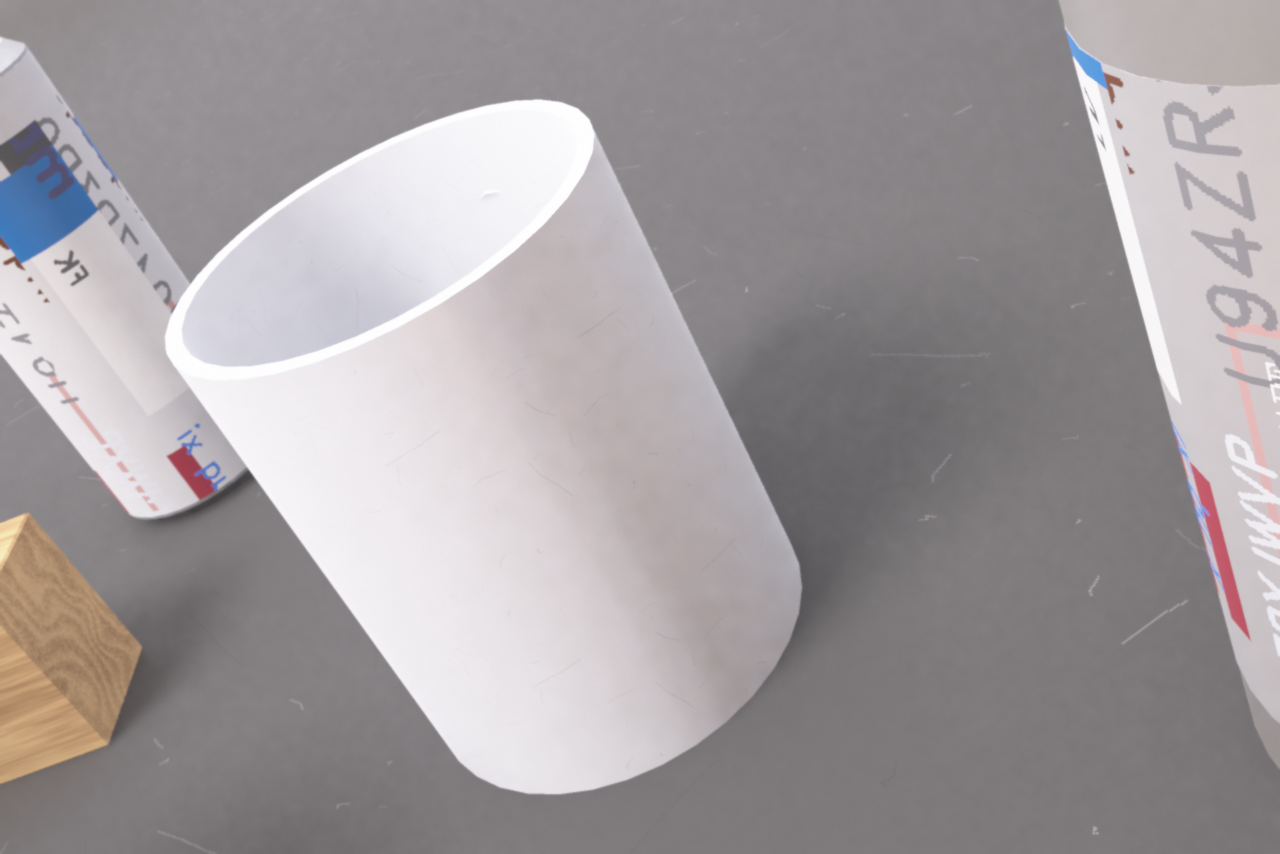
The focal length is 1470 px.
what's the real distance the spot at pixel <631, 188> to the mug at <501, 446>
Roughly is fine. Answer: approx 26 centimeters
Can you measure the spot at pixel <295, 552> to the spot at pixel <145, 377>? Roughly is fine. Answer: Estimated: 7 centimeters.
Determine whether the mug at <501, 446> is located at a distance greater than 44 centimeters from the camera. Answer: no
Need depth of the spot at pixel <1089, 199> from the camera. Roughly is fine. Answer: 37 centimeters.
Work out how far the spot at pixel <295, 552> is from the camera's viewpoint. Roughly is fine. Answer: About 39 centimeters from the camera.
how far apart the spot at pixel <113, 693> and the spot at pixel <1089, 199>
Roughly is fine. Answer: It's about 27 centimeters.
